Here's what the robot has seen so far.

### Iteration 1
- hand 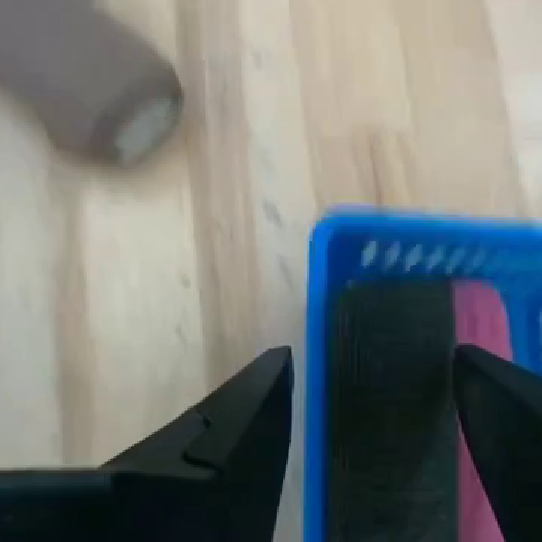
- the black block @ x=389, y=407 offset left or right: Right: 0.2 inches

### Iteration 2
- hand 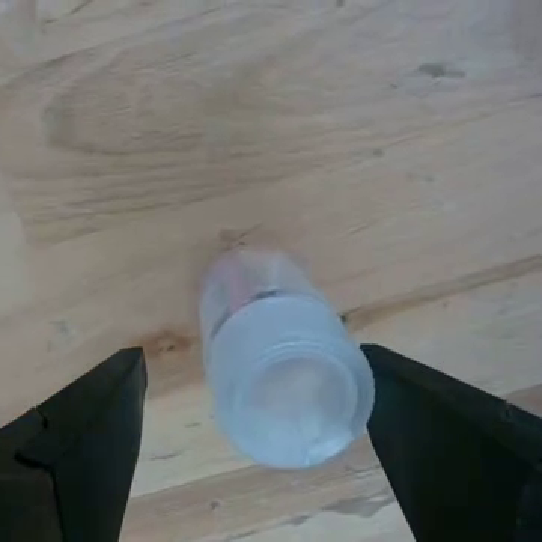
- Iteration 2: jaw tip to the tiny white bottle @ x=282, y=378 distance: 0.8 inches
